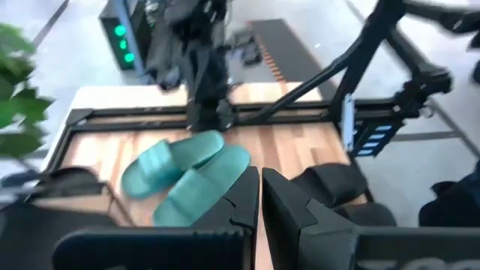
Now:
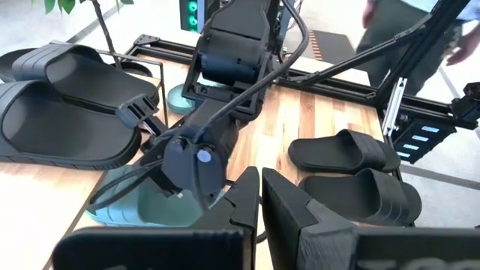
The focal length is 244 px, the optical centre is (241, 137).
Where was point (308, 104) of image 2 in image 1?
[268, 139]
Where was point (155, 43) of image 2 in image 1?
[90, 115]
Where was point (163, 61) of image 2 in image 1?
[105, 135]
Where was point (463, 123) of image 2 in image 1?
[408, 115]
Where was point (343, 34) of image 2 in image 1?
[278, 19]
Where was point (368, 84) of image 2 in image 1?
[320, 98]
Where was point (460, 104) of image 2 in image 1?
[402, 99]
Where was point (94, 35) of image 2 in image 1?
hidden
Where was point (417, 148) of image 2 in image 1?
[376, 144]
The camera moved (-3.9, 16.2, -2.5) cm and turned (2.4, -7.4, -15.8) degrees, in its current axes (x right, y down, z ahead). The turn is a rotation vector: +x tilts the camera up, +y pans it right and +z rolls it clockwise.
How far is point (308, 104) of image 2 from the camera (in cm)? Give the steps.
Match in image 1: (268, 139)
Lens distortion: small
With the camera's turn undone = (268, 139) rotated by (-2.4, 7.4, 15.8) degrees = (297, 161)
Disparity in y = 161 - 104 = 57 px
Pixels from centre = 161 - 137 = 24 px
Depth = (focal length * move down - pixels from centre * move ahead) / disparity = (244 * 16.2 - 24 * (-2.5)) / 57 = (3952.8 - (-60)) / 57 = 4012.8 / 57 = 70.4 cm
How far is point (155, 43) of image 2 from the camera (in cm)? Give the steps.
Match in image 1: (90, 115)
Lens distortion: small
With the camera's turn undone = (90, 115) rotated by (-2.4, 7.4, 15.8) degrees = (140, 93)
Disparity in y = 93 - 43 = 50 px
Pixels from centre = 93 - 137 = -44 px
Depth = (focal length * move down - pixels from centre * move ahead) / disparity = (244 * 16.2 - (-44) * (-2.5)) / 50 = (3952.8 - 110) / 50 = 3842.8 / 50 = 76.9 cm
